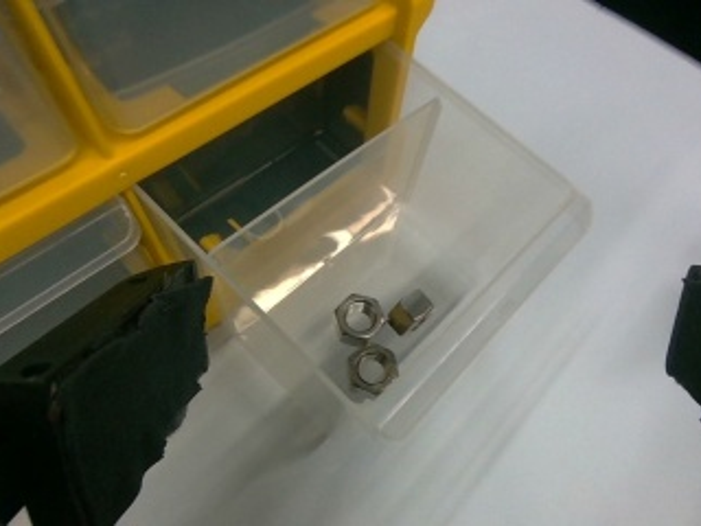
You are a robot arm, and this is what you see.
Question: Please report the distance between the lens and pixel [347, 257]. (Unit: cm) Tell me briefly.
Answer: In camera coordinates, pixel [347, 257] has a depth of 26.5 cm.

Question: Which sits further from the lens, pixel [480, 391] or pixel [511, 42]? Tell me briefly.
Answer: Depth comparison of pixel [511, 42] and pixel [480, 391]: the farther is pixel [511, 42].

Question: Say the depth of pixel [329, 310]. (Unit: cm) Tell me briefly.
Answer: Along the camera's viewing axis, pixel [329, 310] is 25.0 cm out.

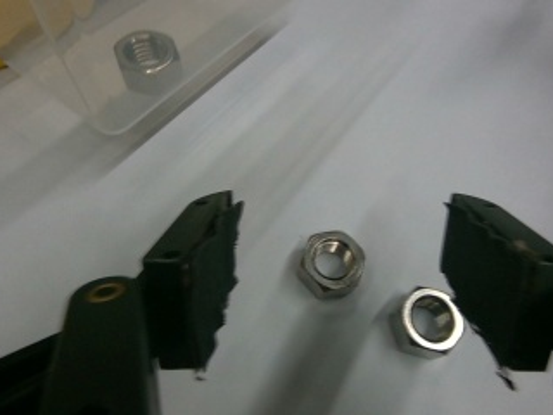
Question: Please report the distance between the lens and pixel [377, 376]. (Unit: cm) Tell me briefly.
Answer: In camera coordinates, pixel [377, 376] has a depth of 12.1 cm.

Question: Which sits further from the lens, pixel [130, 270] or pixel [18, 95]? Tell me briefly.
Answer: Depth comparison of pixel [18, 95] and pixel [130, 270]: the farther is pixel [18, 95].

Question: Say the depth of pixel [159, 296]. (Unit: cm) Tell me briefly.
Answer: Along the camera's viewing axis, pixel [159, 296] is 7.1 cm out.

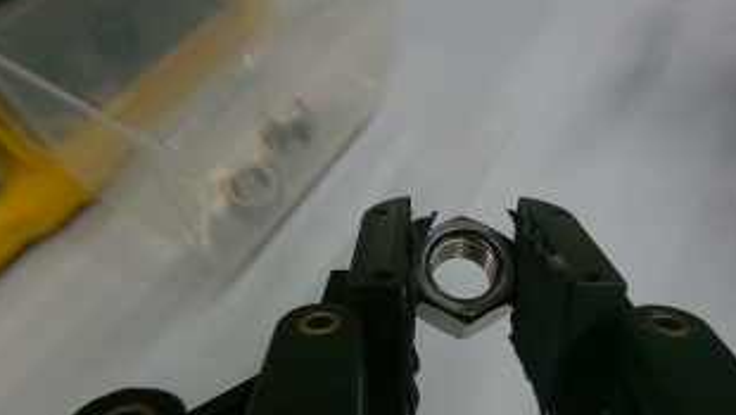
Question: Please report the distance between the lens and pixel [476, 314]. (Unit: cm) Tell me briefly.
Answer: In camera coordinates, pixel [476, 314] has a depth of 8.5 cm.

Question: Which sits further from the lens, pixel [331, 323] or pixel [651, 86]? Tell me briefly.
Answer: Depth comparison of pixel [651, 86] and pixel [331, 323]: the farther is pixel [651, 86].

Question: Say the depth of pixel [129, 304]. (Unit: cm) Tell me briefly.
Answer: Along the camera's viewing axis, pixel [129, 304] is 21.3 cm out.

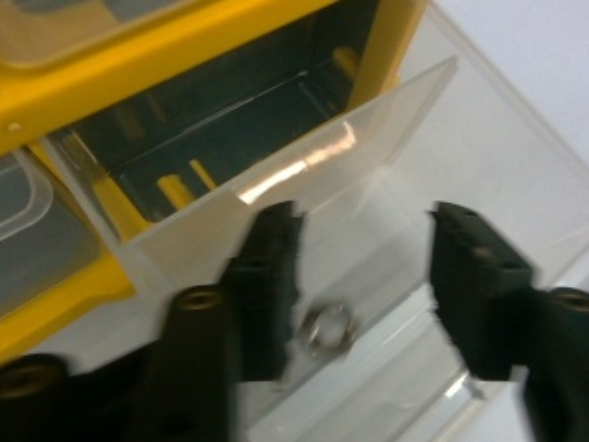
Question: Please report the distance between the lens and pixel [87, 317]. (Unit: cm) Tell me briefly.
Answer: In camera coordinates, pixel [87, 317] has a depth of 18.2 cm.

Question: Which sits further from the lens, pixel [8, 168] or pixel [317, 56]? Tell me briefly.
Answer: Depth comparison of pixel [317, 56] and pixel [8, 168]: the farther is pixel [317, 56].

Question: Say the depth of pixel [385, 214]. (Unit: cm) Tell me briefly.
Answer: Along the camera's viewing axis, pixel [385, 214] is 21.2 cm out.

